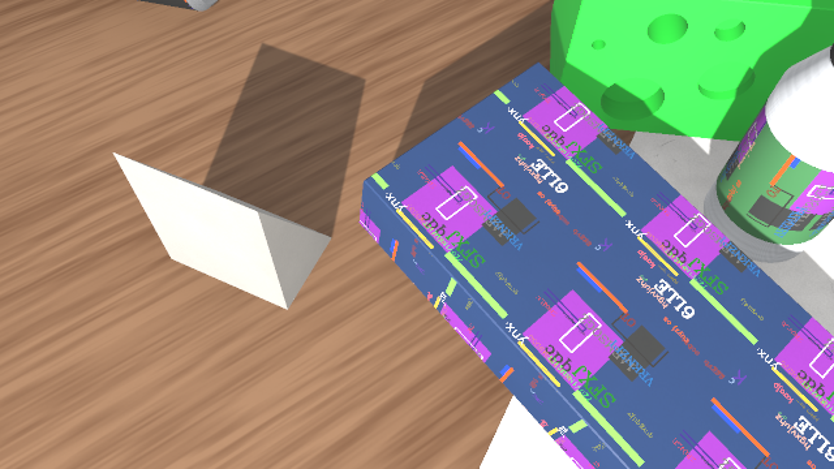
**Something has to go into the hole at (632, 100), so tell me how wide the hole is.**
about 3cm

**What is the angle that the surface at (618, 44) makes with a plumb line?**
about 0°

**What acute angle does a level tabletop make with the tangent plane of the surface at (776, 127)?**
about 89°

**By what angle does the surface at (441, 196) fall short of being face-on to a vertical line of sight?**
about 8°

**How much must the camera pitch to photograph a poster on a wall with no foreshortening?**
about 58°

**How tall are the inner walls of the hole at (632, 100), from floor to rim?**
about 1cm

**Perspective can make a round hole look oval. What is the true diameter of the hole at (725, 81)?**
about 2cm

